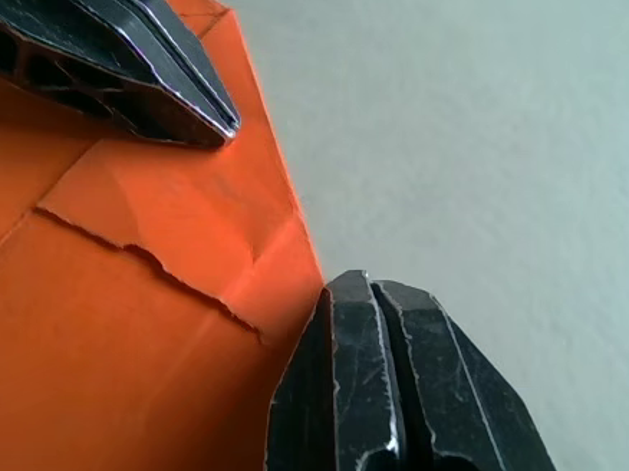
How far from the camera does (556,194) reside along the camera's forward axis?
12.0 cm

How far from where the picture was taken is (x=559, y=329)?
10.3cm

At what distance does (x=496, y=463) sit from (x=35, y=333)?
0.247 ft

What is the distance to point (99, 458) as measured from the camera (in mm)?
85

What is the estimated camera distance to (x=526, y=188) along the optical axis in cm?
12.1

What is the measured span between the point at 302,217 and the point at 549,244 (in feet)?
0.17

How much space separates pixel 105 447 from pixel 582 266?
0.302 feet

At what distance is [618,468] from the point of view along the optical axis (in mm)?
89

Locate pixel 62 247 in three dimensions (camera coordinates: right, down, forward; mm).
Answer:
(-45, 2, 103)

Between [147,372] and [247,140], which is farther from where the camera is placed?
[247,140]

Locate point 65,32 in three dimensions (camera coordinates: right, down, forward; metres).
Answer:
(-0.045, -0.037, 0.102)

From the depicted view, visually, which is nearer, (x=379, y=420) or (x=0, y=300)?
(x=379, y=420)

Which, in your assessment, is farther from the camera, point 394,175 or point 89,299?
point 394,175

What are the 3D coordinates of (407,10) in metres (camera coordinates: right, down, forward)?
(0.025, -0.061, 0.150)

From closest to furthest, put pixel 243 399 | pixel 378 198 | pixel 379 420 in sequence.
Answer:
pixel 379 420, pixel 243 399, pixel 378 198

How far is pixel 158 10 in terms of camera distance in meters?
0.11

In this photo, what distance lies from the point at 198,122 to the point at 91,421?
0.06 m

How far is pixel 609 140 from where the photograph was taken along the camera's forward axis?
12.9 cm

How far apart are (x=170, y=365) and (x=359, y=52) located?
90mm

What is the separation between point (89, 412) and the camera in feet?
0.29

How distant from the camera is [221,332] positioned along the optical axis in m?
0.10

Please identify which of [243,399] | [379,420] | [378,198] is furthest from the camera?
[378,198]

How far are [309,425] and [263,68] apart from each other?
97 millimetres
